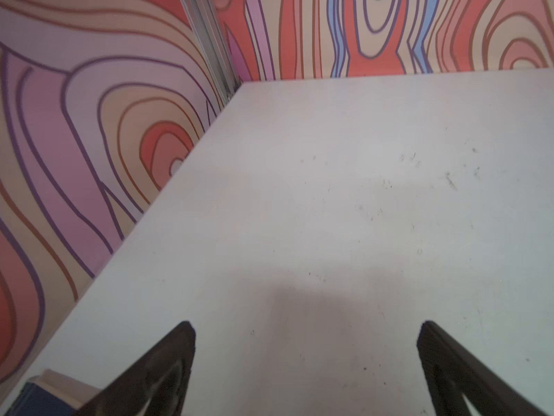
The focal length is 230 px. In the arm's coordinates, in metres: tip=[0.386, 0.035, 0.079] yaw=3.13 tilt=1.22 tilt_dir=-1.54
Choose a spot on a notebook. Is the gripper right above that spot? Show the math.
Notebook: at (41, 396)
Where the gripper would land: (318, 371)
Gap right in the image ≈ -0.178 m
Gap up in the image ≈ -0.008 m
Image right, in the arm's axes = (cos(yaw), sin(yaw)) = (cos(3.13), sin(3.13)) = (-1.000, 0.012)
Image up, in the arm's axes = (-sin(yaw), cos(yaw)) = (-0.012, -1.000)
Move = gap right × image right + gap up × image up = -0.178 × (-1.000, 0.012) + (-0.008) × (-0.012, -1.000) = (0.178, 0.006) m
New position = tip + move = (0.386, 0.035) + (0.178, 0.006) = (0.564, 0.041) m
Distance to move = √(0.178² + 0.006²) = 0.178 m
Lined up (within 0.02 m)? 0.178 ≥ 0.02, so no
